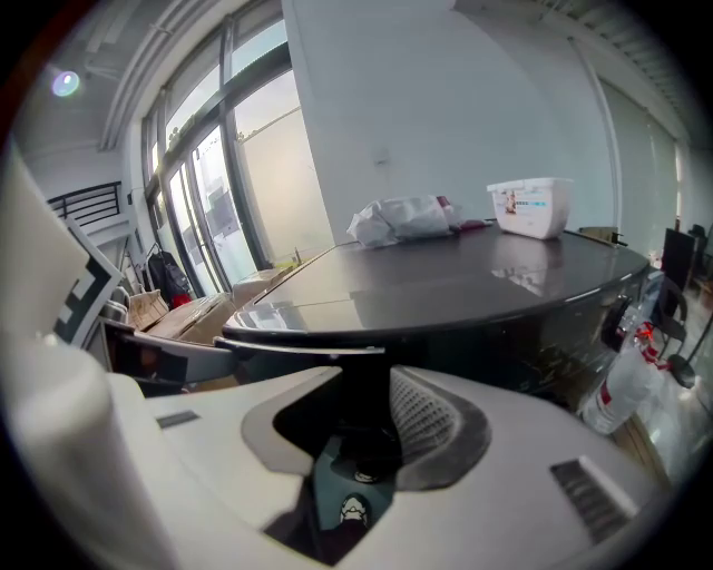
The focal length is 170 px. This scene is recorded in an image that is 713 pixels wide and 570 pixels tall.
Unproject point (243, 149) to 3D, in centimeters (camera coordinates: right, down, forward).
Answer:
(-112.8, -124.6, 112.3)

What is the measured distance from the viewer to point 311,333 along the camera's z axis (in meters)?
0.123

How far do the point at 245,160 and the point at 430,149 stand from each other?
1578 millimetres

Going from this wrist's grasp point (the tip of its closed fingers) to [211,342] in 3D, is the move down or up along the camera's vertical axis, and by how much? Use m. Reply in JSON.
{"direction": "down", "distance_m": 0.130}

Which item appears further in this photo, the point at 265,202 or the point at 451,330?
the point at 265,202

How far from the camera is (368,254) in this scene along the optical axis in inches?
12.29

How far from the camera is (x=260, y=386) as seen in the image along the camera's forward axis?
67mm

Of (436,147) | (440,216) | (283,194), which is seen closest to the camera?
(440,216)

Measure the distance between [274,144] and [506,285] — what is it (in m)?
1.740

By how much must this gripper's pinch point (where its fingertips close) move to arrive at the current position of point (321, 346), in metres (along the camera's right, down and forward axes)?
(-0.026, -0.003, 0.017)

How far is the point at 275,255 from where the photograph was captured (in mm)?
1466

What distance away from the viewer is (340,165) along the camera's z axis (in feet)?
2.708

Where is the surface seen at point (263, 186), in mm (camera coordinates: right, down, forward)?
(-882, -845, 1230)

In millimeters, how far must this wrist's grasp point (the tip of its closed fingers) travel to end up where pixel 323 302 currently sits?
71

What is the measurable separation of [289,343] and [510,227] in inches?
15.47

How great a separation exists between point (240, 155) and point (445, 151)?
174.2cm

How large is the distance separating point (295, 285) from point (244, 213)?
1650 millimetres

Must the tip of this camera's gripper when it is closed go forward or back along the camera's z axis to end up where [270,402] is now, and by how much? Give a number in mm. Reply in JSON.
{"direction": "back", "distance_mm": 49}

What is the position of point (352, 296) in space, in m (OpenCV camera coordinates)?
(-0.010, 0.013, 0.156)

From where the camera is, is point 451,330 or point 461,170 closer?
point 451,330

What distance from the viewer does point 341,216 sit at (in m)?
0.939

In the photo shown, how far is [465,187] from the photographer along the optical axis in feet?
2.477

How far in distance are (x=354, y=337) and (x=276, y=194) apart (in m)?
1.553

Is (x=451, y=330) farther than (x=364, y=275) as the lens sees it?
No

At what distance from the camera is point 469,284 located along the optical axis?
5.23 inches

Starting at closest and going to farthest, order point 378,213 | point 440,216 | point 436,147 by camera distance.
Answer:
1. point 440,216
2. point 378,213
3. point 436,147

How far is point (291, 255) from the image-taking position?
143.3 cm
